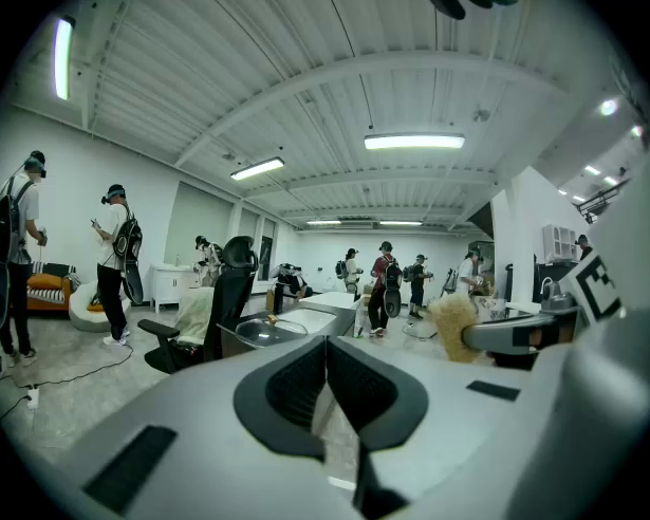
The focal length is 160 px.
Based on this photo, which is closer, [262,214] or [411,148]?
[411,148]

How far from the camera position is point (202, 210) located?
10.043ft

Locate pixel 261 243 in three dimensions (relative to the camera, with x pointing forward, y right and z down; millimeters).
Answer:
(4754, -1976, -510)

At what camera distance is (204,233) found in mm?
3184

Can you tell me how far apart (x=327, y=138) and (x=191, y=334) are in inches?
105.08

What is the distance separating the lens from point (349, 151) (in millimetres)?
2206

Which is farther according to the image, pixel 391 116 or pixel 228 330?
pixel 391 116

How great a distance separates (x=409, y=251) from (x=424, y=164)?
2.848 m

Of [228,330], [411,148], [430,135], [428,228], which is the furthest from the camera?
[428,228]

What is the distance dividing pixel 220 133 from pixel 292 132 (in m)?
1.012

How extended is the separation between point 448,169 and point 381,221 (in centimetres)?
257.3

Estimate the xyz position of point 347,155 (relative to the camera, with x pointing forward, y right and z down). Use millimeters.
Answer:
(2316, 363, -1705)

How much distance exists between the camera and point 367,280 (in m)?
4.610

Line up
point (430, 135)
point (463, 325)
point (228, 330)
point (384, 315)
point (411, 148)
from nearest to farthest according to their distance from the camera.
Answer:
point (463, 325) → point (228, 330) → point (430, 135) → point (411, 148) → point (384, 315)

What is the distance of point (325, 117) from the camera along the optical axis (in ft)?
5.232

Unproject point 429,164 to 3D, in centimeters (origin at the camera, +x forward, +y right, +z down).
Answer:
(212.3, 173.6, -158.6)

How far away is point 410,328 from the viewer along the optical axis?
2.869m

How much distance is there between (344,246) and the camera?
4911 millimetres

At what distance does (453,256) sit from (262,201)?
5958mm

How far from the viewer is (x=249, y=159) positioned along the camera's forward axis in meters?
2.465

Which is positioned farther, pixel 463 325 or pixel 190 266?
pixel 190 266

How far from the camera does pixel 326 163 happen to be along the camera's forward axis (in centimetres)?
257.2

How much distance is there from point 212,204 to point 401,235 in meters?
5.301
